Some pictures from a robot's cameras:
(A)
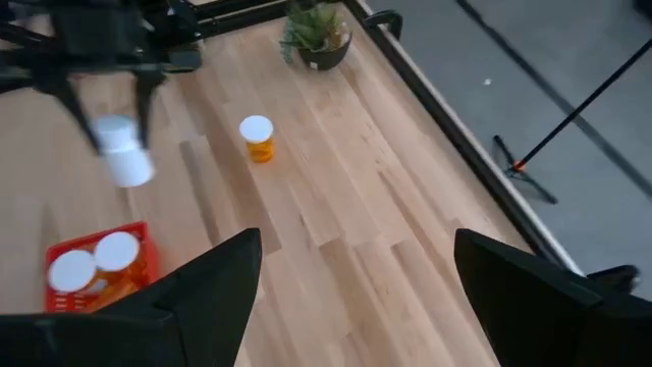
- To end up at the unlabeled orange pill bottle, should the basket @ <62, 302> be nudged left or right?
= right
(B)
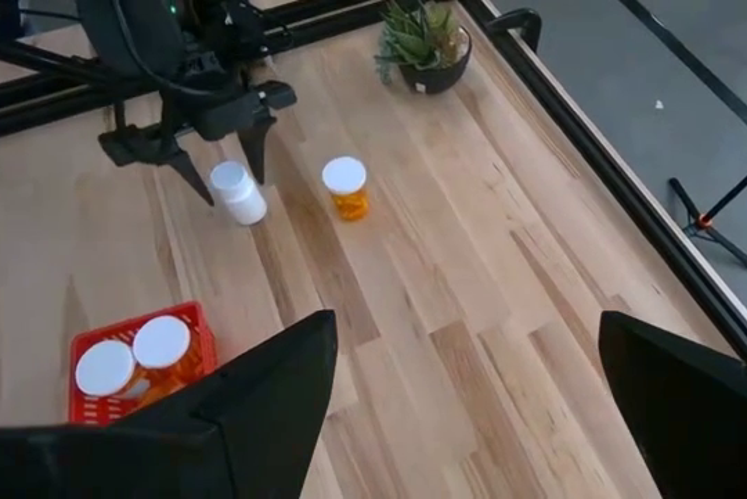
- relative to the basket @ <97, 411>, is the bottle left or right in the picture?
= right
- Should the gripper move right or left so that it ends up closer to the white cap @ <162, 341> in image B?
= left
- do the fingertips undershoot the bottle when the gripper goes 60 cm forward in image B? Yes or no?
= No
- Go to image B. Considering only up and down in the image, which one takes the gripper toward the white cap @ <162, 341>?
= down
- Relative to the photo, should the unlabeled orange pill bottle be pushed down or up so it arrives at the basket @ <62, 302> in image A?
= down
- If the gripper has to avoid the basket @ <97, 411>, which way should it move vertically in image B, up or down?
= up
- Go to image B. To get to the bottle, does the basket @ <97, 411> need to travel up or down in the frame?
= up
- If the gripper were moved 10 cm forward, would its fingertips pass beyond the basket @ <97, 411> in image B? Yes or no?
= No
